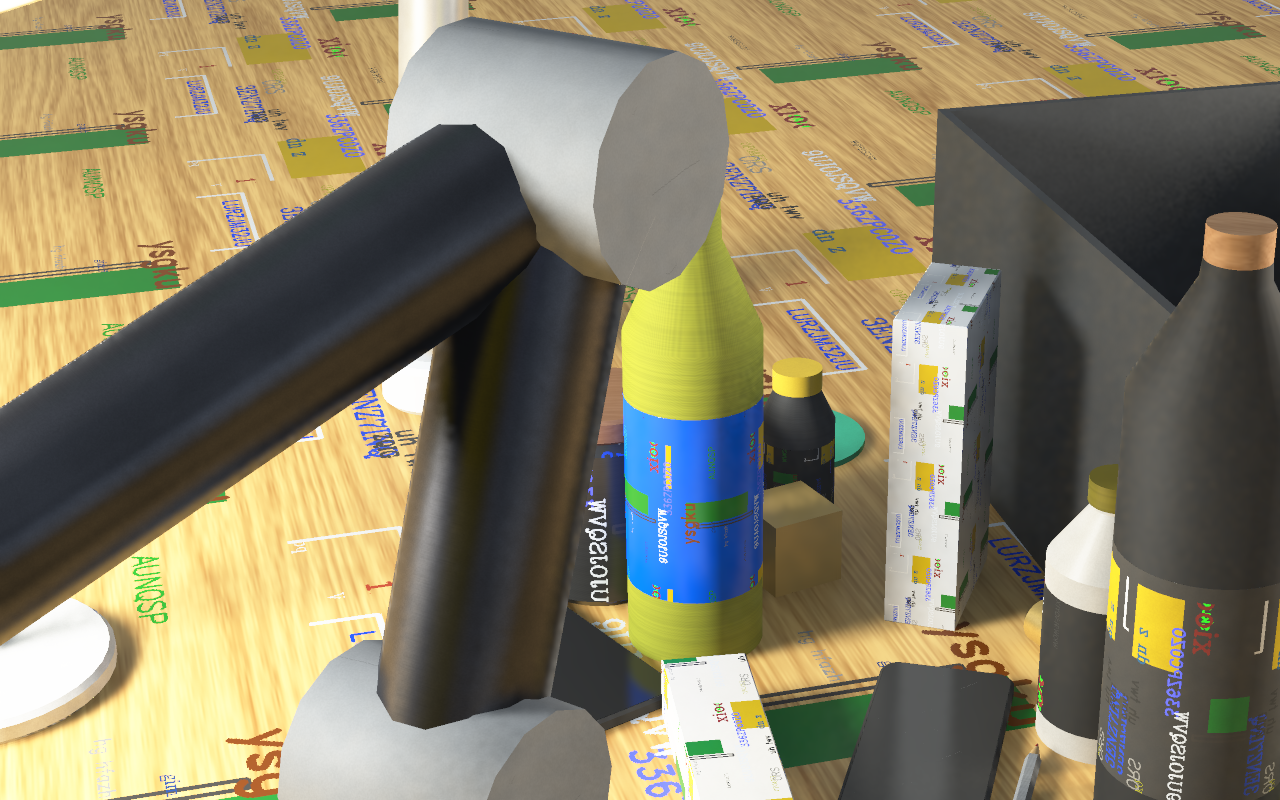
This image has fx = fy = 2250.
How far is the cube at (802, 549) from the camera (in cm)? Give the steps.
True size ≈ 6.5 cm
Edge pixels: (802, 482), (802, 589)
Apparent size = 589 - 482 = 107 px
Depth = focal length * true size / apparent size = 2250 * 6.5 / 107 = 136.7 cm
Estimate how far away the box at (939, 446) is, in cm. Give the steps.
True size ≈ 20.6 cm
Edge pixels: (930, 627), (949, 264)
Apparent size = sqrt((949 - 930)^2 + (627 - 264)^2) = 363 px
Depth = focal length * true size / apparent size = 2250 * 20.6 / 363 = 127.7 cm
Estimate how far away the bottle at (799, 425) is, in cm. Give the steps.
True size ≈ 7.3 cm
Edge pixels: (799, 358), (799, 480)
Apparent size = 480 - 358 = 122 px
Depth = focal length * true size / apparent size = 2250 * 7.3 / 122 = 134.6 cm
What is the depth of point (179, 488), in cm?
77.3
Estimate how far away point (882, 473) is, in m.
1.458
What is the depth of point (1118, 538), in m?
1.030
